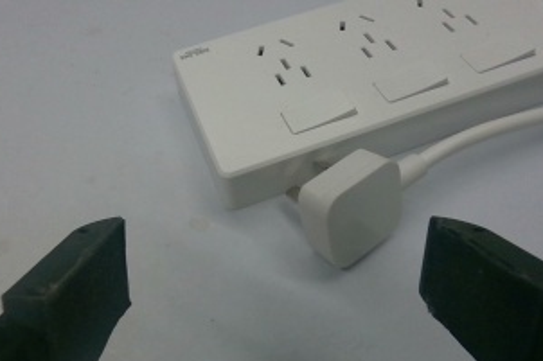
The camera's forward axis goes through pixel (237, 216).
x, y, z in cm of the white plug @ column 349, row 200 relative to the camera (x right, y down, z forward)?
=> (3.9, -0.6, 13.5)
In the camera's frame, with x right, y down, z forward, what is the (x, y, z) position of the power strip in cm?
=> (6.1, -6.3, 17.5)
